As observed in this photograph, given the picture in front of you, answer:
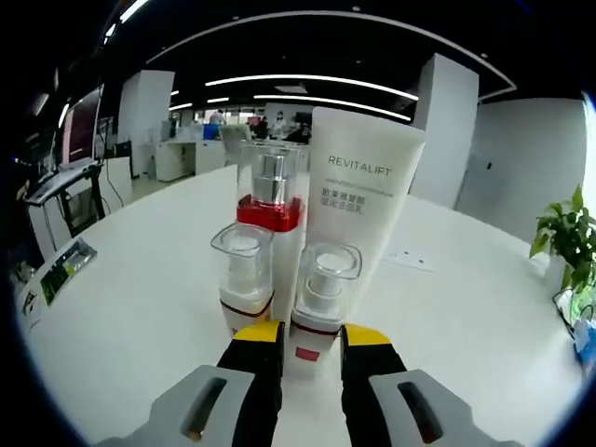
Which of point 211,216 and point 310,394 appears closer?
point 310,394

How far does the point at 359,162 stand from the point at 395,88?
201.52 inches

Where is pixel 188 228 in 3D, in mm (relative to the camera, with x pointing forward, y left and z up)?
(311, 224, 9)

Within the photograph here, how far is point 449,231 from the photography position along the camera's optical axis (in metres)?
0.501

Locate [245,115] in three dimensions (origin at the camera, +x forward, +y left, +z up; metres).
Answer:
(4.613, 1.845, 3.319)

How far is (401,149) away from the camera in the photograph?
0.082 meters

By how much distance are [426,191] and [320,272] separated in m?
2.714

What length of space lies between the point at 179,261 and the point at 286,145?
23.5 centimetres

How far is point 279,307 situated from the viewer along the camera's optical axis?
0.402 feet

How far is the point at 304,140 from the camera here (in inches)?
89.06

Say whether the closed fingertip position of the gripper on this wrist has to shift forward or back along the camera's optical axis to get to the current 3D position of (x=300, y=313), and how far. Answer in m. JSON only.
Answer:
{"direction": "back", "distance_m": 0.038}

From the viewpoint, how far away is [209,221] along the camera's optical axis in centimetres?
34.6

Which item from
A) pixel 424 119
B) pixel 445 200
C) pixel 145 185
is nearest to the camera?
pixel 424 119

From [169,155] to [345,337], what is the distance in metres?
3.816

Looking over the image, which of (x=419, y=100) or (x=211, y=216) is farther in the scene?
(x=419, y=100)

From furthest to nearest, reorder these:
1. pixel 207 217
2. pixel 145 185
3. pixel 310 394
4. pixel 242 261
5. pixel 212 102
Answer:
pixel 212 102 > pixel 145 185 > pixel 207 217 > pixel 310 394 > pixel 242 261

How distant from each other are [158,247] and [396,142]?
33.7 centimetres

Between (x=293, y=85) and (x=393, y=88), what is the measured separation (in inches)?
102.14

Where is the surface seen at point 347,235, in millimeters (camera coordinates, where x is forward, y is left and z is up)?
(102, -19, -1)

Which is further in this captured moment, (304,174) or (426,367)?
(304,174)

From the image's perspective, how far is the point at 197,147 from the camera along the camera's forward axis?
2212 millimetres

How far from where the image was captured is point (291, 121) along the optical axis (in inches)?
187.22

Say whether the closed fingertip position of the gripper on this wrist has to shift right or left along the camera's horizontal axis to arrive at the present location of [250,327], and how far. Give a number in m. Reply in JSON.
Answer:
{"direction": "left", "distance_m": 0.043}

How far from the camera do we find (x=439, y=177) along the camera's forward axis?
212.0 centimetres

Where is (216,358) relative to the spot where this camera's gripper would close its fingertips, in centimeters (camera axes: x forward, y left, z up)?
(0.7, 9.5, -5.5)

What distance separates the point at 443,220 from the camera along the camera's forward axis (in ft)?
1.944

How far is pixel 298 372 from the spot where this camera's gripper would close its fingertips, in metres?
0.064
